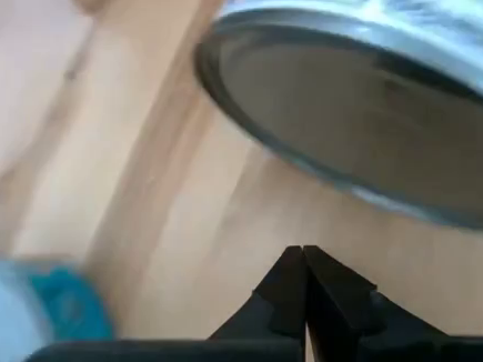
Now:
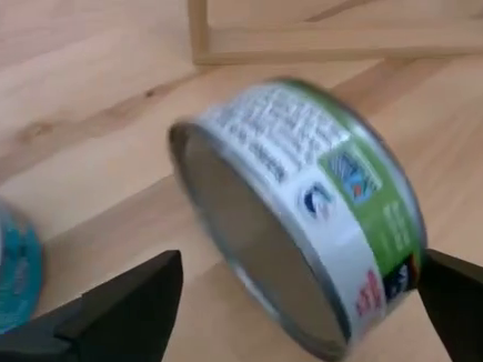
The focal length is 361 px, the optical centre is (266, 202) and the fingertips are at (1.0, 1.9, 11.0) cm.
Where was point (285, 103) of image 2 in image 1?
out of view
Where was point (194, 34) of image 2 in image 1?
out of view
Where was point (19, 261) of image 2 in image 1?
[59, 299]
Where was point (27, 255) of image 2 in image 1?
[66, 291]
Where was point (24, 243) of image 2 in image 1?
[58, 282]
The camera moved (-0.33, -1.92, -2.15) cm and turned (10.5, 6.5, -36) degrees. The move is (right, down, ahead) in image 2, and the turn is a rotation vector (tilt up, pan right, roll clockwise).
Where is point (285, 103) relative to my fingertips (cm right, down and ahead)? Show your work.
Match in image 1: out of view, so can't triangulate
Depth by eye ≈ 9.4 cm
Right of the camera = (x − centre x) × depth ÷ focal length = (285 − 266) × 9.4 ÷ 361 = 0.5 cm
Down from the camera = (y − centre y) × depth ÷ focal length = (103 − 202) × 9.4 ÷ 361 = -2.6 cm
Offset = (right, down, depth) − fingertips = (0.5, -2.6, 9.4) − (1.0, 1.9, 11.0) = (-0.5, -4.5, -1.6) cm
Between the fingers? no
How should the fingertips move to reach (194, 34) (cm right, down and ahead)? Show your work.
Match in image 1: out of view, so can't triangulate
Depth by eye ≈ 17.8 cm
Right of the camera = (x − centre x) × depth ÷ focal length = (194 − 266) × 17.8 ÷ 361 = -3.6 cm
Down from the camera = (y − centre y) × depth ÷ focal length = (34 − 202) × 17.8 ÷ 361 = -8.3 cm
Offset = (right, down, depth) − fingertips = (-3.6, -8.3, 17.8) − (1.0, 1.9, 11.0) = (-4.6, -10.2, 6.8) cm
Between the fingers? no
